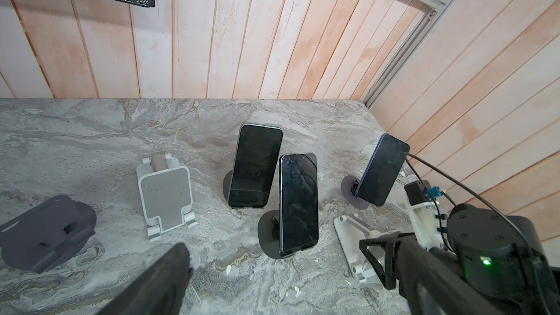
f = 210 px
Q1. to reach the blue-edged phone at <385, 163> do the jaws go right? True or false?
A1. true

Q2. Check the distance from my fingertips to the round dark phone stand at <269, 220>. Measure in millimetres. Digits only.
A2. 337

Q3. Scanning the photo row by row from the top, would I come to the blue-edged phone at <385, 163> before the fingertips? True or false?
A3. true

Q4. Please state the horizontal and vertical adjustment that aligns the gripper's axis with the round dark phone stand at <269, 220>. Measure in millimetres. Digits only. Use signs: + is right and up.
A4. -43, -239

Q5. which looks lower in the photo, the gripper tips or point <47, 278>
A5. point <47, 278>

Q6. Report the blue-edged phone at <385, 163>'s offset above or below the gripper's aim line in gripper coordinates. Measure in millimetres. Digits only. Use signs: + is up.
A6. -183

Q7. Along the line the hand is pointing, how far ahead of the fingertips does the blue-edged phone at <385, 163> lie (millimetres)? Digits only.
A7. 326

